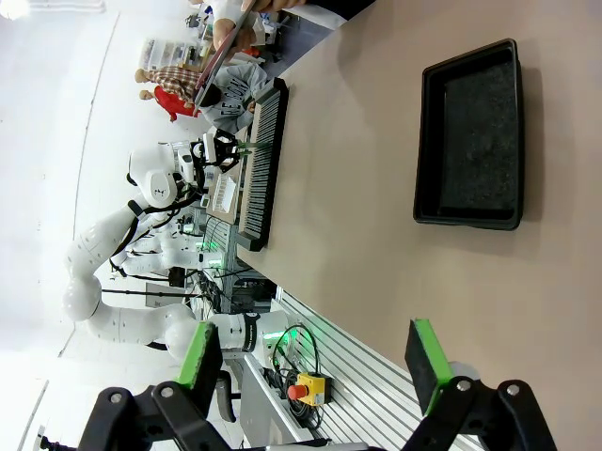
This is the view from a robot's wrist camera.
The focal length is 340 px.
What's the z-distance of the rack seen at (261, 168) from the camera? I need it in millimetres. Return JSON.

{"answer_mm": 956}

Compare the point at (41, 297) with the point at (323, 101): which one is closer to the camera? Return JSON.

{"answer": "point at (323, 101)"}

Estimate how far from the lens the point at (398, 36) is. I need it in millimetres. Return JSON.

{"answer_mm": 460}

So how far is the point at (362, 251) from the point at (323, 101)? I need it in millimetres. Return JSON.

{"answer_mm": 357}

Tell me if the point at (190, 49) is beyond 2700 millimetres from the camera. Return JSON.

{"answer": true}

Please report the distance between the lens and the point at (64, 134). I need it in millimetres. Return JSON.

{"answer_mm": 4091}

